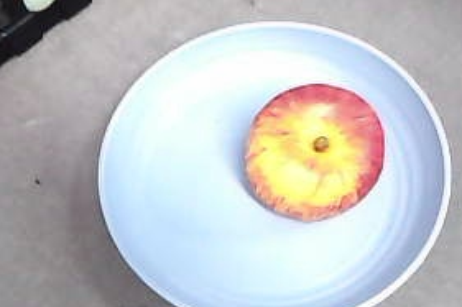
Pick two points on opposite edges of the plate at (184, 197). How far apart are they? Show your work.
Real size ≈ 19.9 cm
Opposite edges: (97, 177), (451, 177)
Apparent size = 451 − 97 = 354 px
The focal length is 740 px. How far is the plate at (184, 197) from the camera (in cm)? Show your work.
Depth = focal length × real size / apparent size = 740 × 19.9 / 354 = 41.6 cm
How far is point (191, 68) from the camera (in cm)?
47.7
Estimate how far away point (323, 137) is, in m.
0.402
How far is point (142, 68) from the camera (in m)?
0.501
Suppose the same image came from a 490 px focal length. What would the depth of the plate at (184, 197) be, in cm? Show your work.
Depth = focal length × real size / apparent size = 490 × 19.9 / 354 = 27.5 cm
